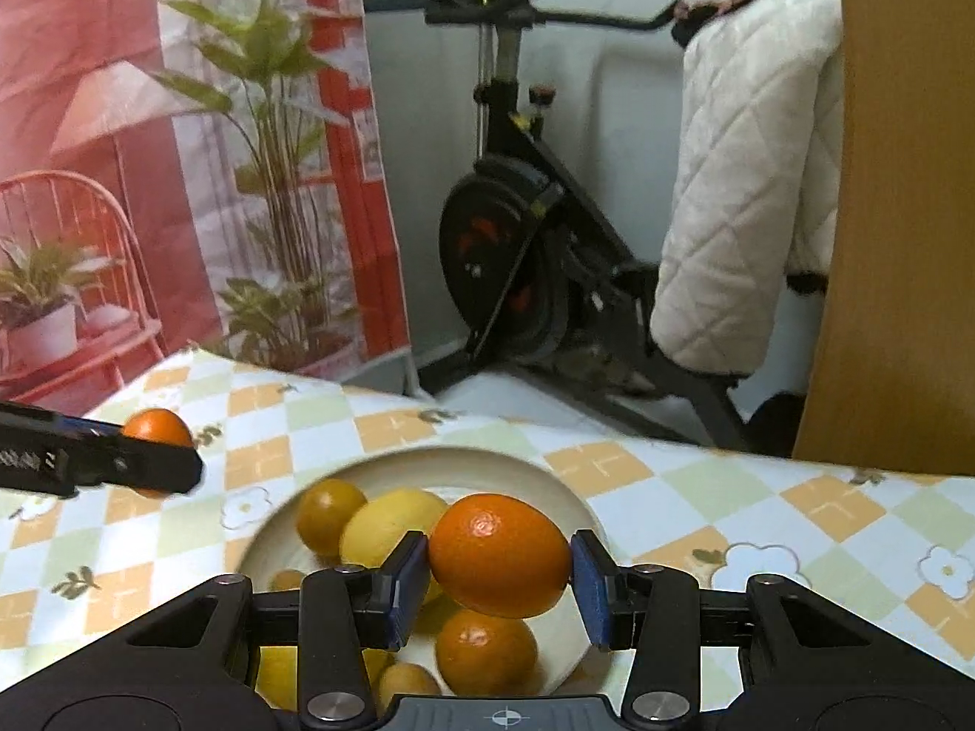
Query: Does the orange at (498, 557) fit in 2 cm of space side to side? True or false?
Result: false
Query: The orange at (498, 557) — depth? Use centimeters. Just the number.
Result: 13.4
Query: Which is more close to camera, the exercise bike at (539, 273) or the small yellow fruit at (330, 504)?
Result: small yellow fruit
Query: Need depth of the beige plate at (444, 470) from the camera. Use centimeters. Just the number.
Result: 33.6
